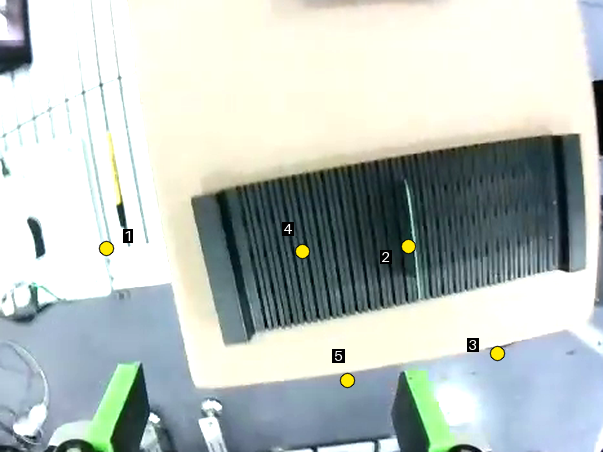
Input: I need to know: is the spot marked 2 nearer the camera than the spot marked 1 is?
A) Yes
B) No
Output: A
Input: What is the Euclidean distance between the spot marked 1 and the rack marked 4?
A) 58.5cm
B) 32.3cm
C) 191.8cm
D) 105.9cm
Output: B
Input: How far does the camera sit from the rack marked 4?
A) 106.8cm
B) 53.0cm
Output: B
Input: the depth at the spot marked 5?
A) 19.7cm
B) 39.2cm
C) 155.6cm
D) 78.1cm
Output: C
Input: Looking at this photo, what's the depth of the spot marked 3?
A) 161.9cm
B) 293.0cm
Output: A
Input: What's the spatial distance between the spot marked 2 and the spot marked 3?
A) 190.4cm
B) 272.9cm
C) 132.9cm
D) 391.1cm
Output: C
